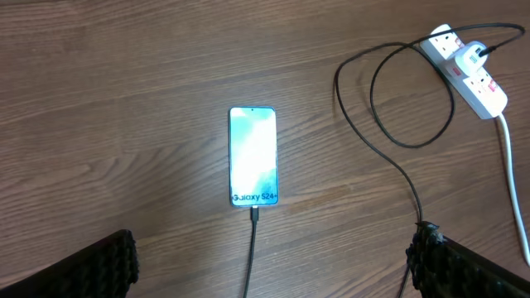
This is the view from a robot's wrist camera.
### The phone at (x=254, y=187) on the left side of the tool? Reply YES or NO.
YES

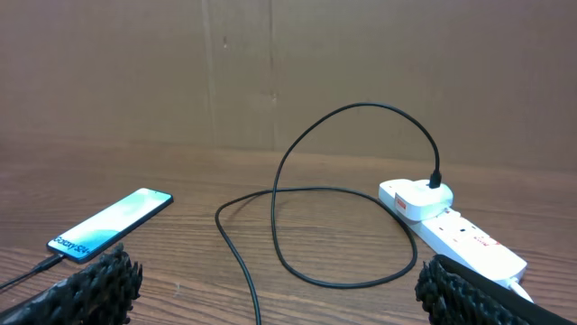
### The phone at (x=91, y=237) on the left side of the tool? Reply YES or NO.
YES

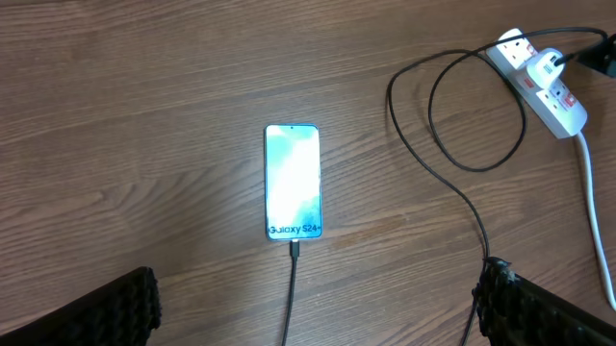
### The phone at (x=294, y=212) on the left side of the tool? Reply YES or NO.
YES

